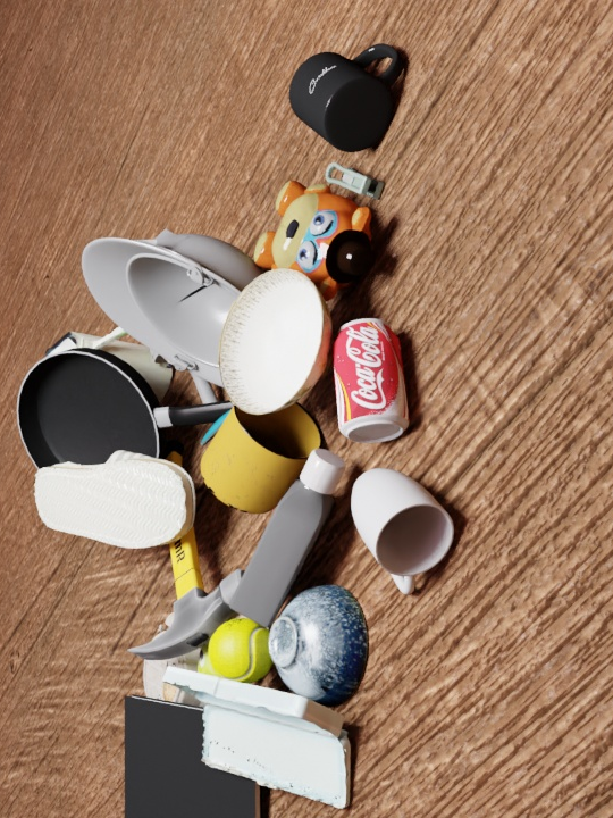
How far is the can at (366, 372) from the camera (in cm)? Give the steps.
Opposite edges: (365, 318), (374, 443)
Actual span ≈ 11.7 cm
Apparent span = √((374 − 365)² + (443 − 318)²) = 125 px
Focal length ≈ 1040 px
Depth = focal length × actual span ÷ apparent span = 1040 × 11.7 ÷ 125 = 97.3 cm
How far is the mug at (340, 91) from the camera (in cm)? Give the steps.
Opposite edges: (288, 97), (397, 97)
Actual span ≈ 11.1 cm
Apparent span = 397 − 288 = 109 px
Depth = focal length × actual span ÷ apparent span = 1040 × 11.1 ÷ 109 = 105.9 cm
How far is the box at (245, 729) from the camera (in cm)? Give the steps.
Opposite edges: (165, 682), (348, 735)
Actual span ≈ 18.3 cm
Apparent span = √((348 − 165)² + (735 − 682)²) = 191 px
Depth = focal length × actual span ÷ apparent span = 1040 × 18.3 ÷ 191 = 99.6 cm
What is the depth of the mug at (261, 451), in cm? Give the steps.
Opposite edges: (299, 404), (222, 503)
Actual span ≈ 13.1 cm
Apparent span = √((299 − 222)² + (503 − 404)²) = 125 px
Depth = focal length × actual span ÷ apparent span = 1040 × 13.1 ÷ 125 = 109.0 cm
